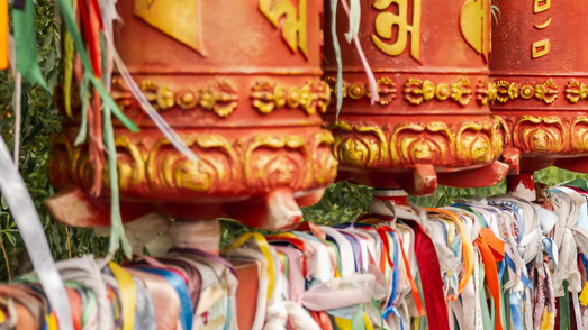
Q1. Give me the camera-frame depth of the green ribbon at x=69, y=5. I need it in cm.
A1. The estimated depth of the green ribbon at x=69, y=5 from the camera is 190.1 centimeters.

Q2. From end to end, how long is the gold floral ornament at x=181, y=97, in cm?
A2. Lengthwise, the gold floral ornament at x=181, y=97 comes in at around 16.0 centimeters.

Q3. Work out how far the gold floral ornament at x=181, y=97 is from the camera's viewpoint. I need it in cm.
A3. The camera sees the gold floral ornament at x=181, y=97 at a depth of 197.6 centimeters.

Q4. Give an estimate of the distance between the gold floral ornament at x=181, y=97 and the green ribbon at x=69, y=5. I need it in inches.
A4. Between the gold floral ornament at x=181, y=97 and the green ribbon at x=69, y=5, the distance is 7.1 inches.

